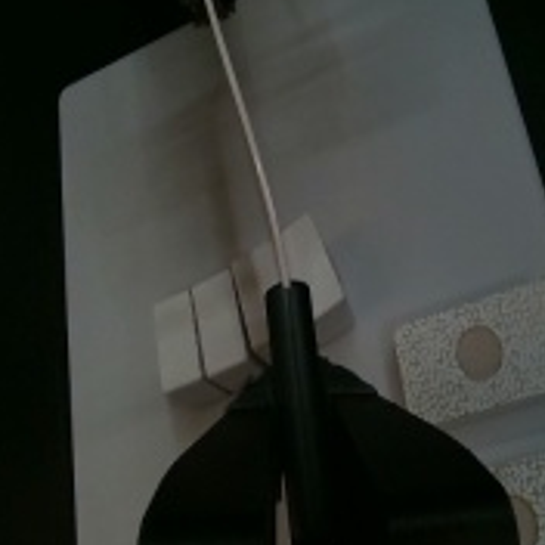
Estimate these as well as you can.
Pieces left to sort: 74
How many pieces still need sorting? There are 74 pieces left to sort.
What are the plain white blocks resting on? The plain white blocks are resting on a pale, flat board or tabletop.
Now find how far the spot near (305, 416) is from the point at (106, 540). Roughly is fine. Somewhere around 20 centimetres.
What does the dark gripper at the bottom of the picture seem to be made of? Black plastic or rubber
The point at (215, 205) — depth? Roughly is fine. 29 centimetres, roughly.
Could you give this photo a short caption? Robot gripper over white blocks in dim light
